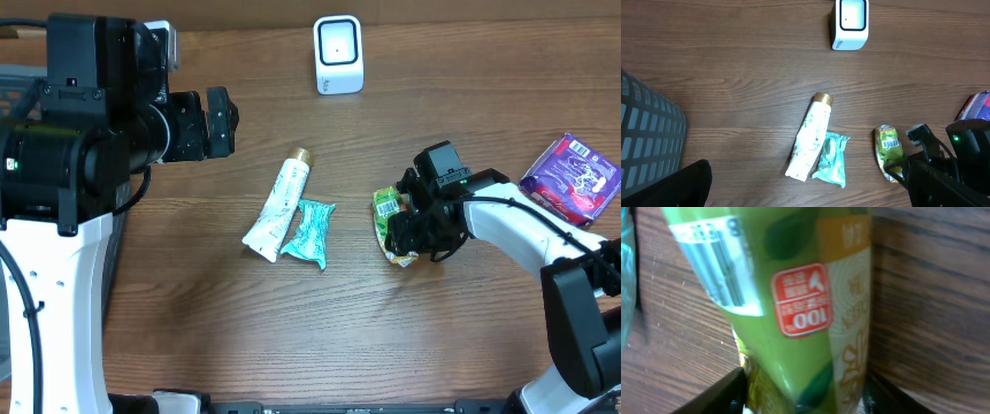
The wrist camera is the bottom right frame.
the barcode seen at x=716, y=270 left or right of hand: left
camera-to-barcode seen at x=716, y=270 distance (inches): 2.2
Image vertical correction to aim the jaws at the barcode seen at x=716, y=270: up
